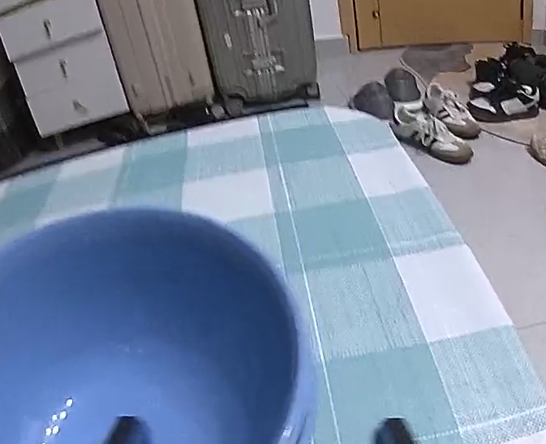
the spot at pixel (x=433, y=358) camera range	29 centimetres
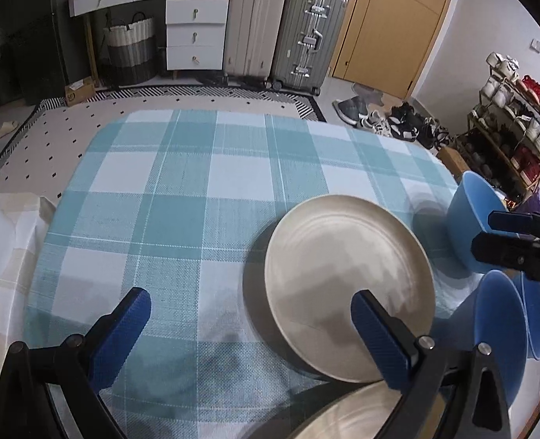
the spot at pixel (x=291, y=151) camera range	38 centimetres
